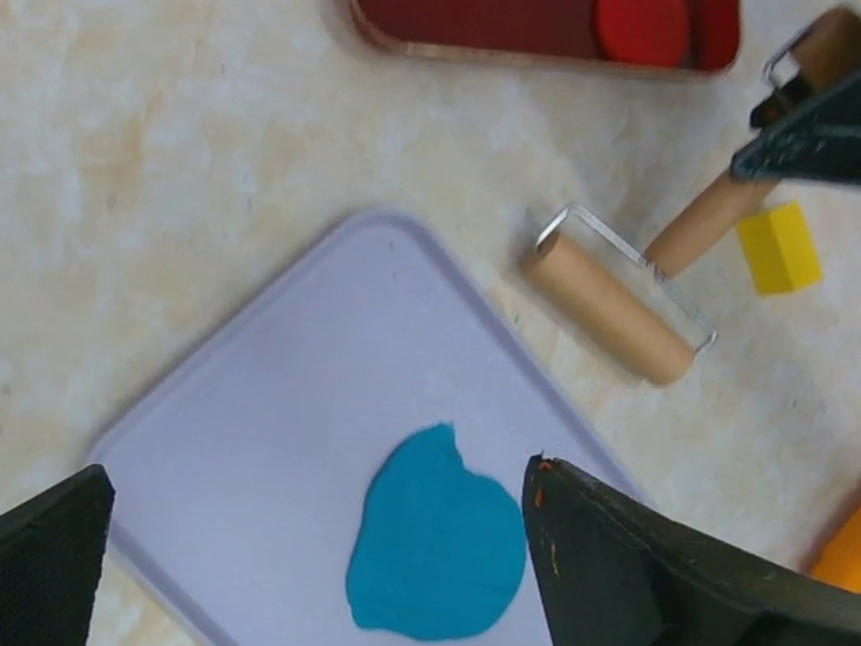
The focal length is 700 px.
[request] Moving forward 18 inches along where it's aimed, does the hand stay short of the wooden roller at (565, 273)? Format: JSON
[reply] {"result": false}
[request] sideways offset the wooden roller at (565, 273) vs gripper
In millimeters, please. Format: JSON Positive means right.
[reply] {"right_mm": 125}
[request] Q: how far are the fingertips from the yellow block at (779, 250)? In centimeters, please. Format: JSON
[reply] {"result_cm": 38}
